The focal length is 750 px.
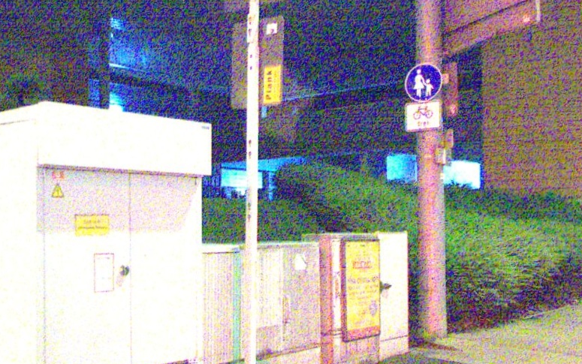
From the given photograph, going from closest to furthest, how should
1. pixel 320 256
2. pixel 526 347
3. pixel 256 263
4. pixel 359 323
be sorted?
pixel 256 263, pixel 320 256, pixel 359 323, pixel 526 347

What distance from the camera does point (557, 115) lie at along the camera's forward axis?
2717 cm

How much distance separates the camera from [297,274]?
6263 mm

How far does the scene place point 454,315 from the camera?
979cm

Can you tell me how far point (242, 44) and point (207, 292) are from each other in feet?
5.72

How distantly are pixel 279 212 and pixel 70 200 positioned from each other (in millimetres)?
10815

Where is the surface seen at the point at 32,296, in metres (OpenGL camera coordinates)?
(-1.34, -0.58, -3.71)

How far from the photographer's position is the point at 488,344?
839 cm

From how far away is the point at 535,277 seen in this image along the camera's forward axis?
11.5 metres

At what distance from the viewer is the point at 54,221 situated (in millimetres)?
3766

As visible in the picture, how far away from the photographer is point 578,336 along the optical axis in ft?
29.9

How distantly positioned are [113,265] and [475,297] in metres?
6.55

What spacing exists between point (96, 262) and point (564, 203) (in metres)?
21.5

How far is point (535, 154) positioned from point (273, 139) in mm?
25552

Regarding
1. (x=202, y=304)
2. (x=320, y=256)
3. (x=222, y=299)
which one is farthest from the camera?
(x=320, y=256)

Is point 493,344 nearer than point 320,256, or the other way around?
point 320,256

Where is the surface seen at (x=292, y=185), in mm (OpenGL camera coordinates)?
(-28, -65, -17730)

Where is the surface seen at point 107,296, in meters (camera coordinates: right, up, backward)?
(-1.01, -0.61, -4.02)

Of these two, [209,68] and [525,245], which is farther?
[209,68]

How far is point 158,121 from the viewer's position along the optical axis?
4.32 m

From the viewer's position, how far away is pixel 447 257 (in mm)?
9470

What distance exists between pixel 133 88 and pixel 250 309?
6153 cm

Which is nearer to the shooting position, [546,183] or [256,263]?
[256,263]
